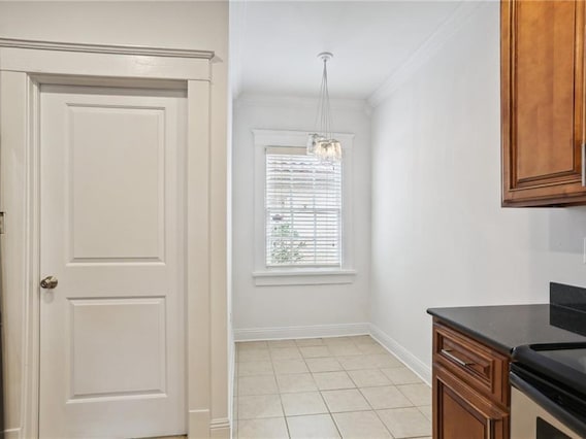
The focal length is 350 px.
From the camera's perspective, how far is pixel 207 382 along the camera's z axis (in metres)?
2.12

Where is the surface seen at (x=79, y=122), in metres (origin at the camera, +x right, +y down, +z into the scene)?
(-1.27, -0.58, 2.10)

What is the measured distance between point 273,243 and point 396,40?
8.00ft

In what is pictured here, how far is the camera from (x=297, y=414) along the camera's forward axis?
8.17ft

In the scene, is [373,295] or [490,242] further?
[373,295]

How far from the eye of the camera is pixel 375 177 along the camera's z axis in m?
4.23

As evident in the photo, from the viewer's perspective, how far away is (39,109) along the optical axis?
2066 mm

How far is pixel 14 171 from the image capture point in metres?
1.98

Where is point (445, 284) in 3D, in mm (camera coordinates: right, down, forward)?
(1189, 513, 2778)

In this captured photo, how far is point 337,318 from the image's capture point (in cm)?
430

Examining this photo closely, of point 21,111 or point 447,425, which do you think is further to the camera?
point 21,111

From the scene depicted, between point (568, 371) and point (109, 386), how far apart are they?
228 centimetres

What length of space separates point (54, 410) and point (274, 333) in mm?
2400

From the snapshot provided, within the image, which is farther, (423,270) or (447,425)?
(423,270)

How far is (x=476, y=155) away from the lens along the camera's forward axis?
2.42 meters

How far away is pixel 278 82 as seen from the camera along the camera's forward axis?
3.79 meters

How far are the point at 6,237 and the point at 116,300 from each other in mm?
682

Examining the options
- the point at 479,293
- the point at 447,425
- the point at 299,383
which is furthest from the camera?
the point at 299,383

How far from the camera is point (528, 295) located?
198 cm

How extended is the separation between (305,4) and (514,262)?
2163mm

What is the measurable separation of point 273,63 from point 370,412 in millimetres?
3060

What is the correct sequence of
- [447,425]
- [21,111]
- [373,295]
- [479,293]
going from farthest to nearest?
[373,295] > [479,293] > [21,111] > [447,425]

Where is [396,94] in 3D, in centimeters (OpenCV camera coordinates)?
(106, -128, 363)
